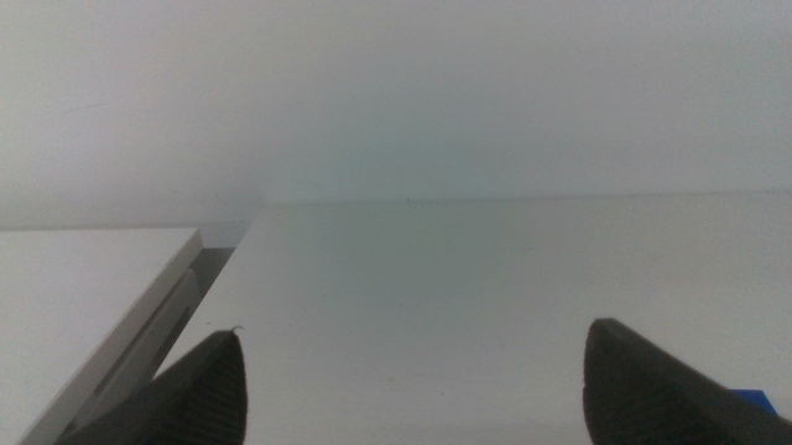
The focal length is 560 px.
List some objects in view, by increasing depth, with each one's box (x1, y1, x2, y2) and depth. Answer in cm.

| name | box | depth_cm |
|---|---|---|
| white table | [165, 194, 792, 445] | 43.9 |
| white table | [0, 229, 202, 444] | 48.9 |

